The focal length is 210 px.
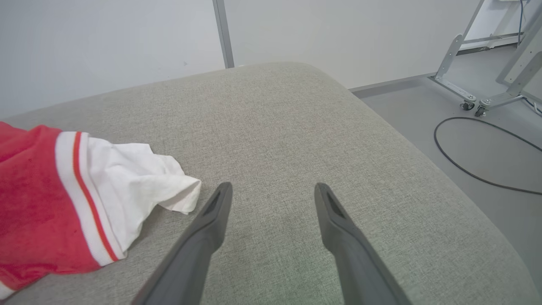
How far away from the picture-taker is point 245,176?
8.03 inches

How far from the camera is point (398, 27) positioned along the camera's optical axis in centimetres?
74.2

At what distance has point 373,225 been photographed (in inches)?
6.83

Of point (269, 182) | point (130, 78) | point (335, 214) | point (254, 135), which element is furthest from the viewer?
point (130, 78)

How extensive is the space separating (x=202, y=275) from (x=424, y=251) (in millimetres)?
171

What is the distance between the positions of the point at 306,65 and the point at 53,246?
42.9 cm

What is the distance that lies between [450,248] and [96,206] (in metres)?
0.269

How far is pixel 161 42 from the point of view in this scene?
483mm

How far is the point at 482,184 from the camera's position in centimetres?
68.1

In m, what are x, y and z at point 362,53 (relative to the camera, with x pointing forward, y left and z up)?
(0.768, -0.338, 0.364)

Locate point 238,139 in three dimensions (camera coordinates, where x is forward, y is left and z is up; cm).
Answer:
(23.9, 3.7, 1.5)

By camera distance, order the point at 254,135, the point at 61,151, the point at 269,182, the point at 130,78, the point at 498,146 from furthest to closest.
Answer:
the point at 498,146, the point at 130,78, the point at 254,135, the point at 269,182, the point at 61,151

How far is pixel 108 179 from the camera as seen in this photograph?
0.148 metres

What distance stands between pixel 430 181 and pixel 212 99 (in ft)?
0.914

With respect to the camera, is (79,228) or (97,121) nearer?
(79,228)

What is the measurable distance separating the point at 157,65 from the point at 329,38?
529mm

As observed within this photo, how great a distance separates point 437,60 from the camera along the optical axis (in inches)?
36.33

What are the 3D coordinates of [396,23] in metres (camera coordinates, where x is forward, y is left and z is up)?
(0.731, -0.448, 0.457)

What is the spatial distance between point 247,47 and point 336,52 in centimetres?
32.3

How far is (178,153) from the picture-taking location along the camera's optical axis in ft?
0.727

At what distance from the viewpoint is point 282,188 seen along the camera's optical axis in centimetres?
19.6

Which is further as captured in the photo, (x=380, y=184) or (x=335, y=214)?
(x=380, y=184)

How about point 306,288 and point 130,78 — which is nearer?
point 306,288
